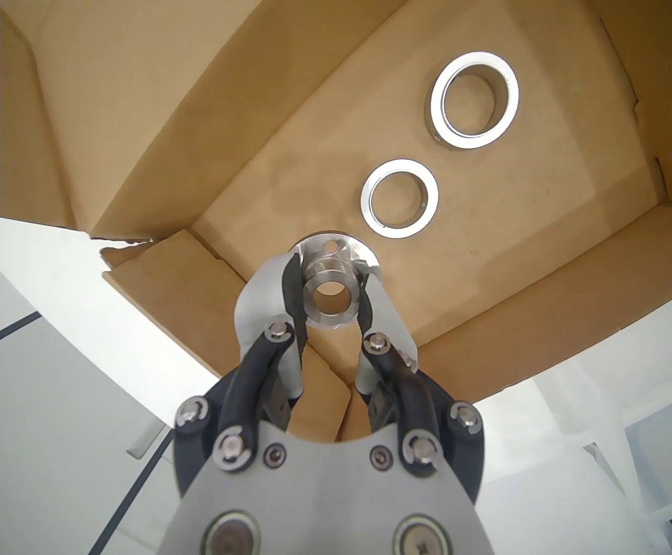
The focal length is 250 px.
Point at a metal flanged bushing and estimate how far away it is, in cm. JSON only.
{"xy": [489, 66], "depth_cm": 12.7}
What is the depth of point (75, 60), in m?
0.14
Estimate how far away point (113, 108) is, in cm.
12.5
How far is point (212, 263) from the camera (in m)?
0.20
